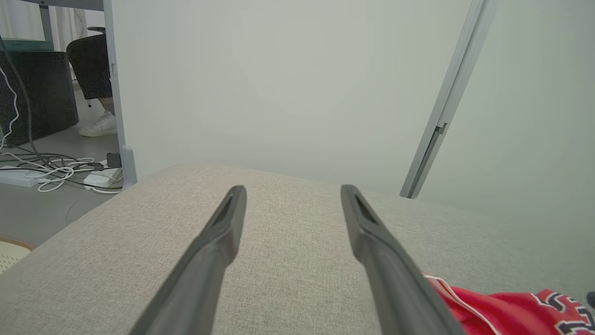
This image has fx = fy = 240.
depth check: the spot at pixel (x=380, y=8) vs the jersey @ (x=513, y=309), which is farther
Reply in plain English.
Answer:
The spot at pixel (x=380, y=8) is the farther one.
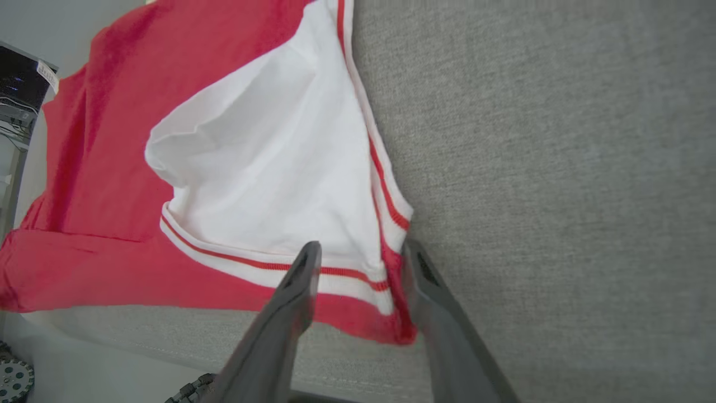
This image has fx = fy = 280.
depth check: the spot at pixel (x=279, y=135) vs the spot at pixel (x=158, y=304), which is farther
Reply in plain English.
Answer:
The spot at pixel (x=158, y=304) is the farther one.
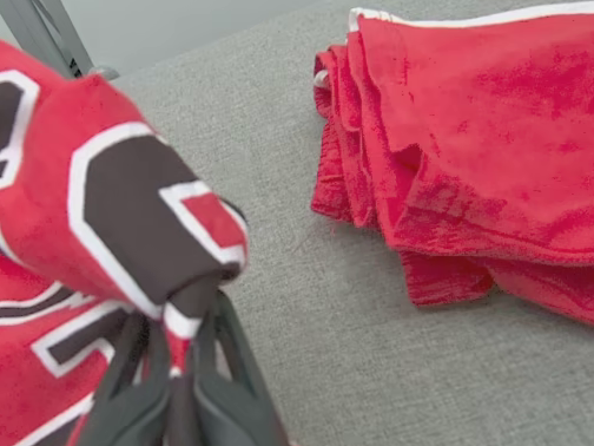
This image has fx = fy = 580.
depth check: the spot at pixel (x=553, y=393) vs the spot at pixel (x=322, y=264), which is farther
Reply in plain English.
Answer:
The spot at pixel (x=322, y=264) is the farther one.
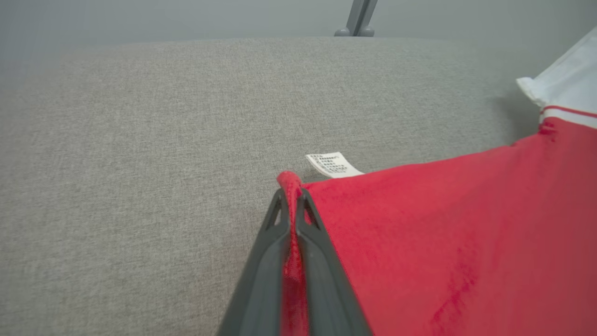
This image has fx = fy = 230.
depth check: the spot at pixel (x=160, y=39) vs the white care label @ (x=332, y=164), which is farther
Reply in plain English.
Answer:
The spot at pixel (x=160, y=39) is the farther one.
